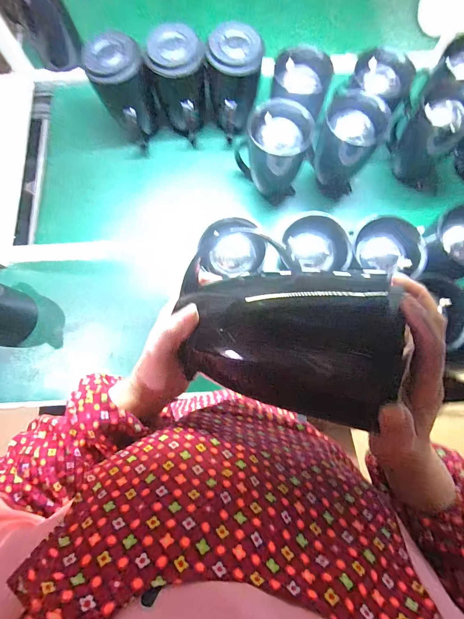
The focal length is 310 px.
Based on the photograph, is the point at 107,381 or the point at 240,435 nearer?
the point at 240,435

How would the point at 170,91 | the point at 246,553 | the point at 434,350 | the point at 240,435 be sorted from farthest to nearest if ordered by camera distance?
1. the point at 170,91
2. the point at 240,435
3. the point at 434,350
4. the point at 246,553

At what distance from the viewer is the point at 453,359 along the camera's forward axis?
52.1cm

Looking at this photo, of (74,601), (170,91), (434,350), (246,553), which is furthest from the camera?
(170,91)

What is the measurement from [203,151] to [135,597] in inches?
31.93

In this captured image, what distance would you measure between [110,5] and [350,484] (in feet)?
3.702

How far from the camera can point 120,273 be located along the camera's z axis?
0.745 meters

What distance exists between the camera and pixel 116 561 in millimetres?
178

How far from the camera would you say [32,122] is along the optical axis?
819 mm

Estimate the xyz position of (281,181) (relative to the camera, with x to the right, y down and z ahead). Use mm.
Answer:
(113, -290, 692)

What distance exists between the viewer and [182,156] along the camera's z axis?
2.470 ft

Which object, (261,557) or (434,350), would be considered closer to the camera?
(261,557)

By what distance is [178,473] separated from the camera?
0.764 ft

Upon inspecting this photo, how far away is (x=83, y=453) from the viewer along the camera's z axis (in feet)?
0.938

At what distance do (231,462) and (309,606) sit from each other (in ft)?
0.329

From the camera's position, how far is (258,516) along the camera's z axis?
21.4 centimetres

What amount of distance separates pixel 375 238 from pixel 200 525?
52.6 centimetres

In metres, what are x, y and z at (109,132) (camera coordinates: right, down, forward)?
(-0.358, -0.517, 0.894)

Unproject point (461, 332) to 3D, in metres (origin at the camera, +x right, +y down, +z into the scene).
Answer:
(0.386, 0.039, 0.514)

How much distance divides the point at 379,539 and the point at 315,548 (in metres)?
0.052

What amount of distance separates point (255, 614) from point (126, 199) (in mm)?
780

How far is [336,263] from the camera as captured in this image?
1.843ft
